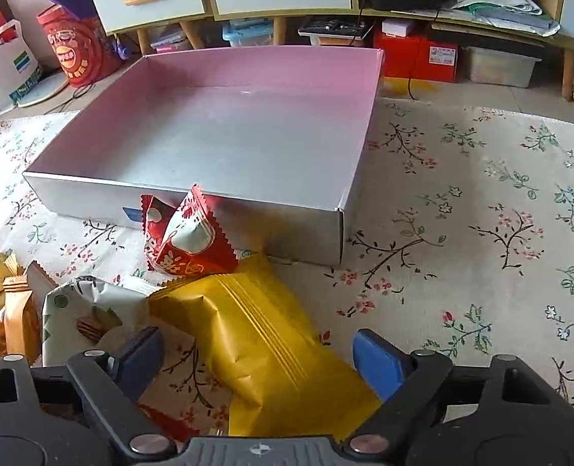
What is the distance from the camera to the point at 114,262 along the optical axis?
23.5 cm

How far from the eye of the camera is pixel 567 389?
0.475ft

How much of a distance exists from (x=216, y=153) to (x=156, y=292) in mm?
152

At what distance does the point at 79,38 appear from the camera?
1062 mm

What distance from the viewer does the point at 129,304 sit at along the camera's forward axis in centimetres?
15.4

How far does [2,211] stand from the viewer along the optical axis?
29.6 cm

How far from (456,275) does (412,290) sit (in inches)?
1.16

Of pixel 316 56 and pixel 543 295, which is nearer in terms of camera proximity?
pixel 543 295

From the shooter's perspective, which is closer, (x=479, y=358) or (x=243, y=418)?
(x=243, y=418)

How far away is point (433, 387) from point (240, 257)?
0.431ft

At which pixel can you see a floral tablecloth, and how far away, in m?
(487, 201), 0.230 m

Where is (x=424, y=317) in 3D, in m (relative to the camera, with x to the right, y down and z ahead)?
(0.073, 0.044, 0.186)

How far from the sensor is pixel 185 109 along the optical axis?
1.118ft

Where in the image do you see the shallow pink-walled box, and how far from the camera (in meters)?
[220, 120], 0.320 meters

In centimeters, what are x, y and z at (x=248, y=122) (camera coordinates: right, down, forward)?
(-3.2, -9.5, 31.3)

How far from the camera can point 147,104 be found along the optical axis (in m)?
0.361

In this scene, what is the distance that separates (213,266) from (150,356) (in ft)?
0.229

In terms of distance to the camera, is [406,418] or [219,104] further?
[219,104]

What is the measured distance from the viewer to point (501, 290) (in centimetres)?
18.9
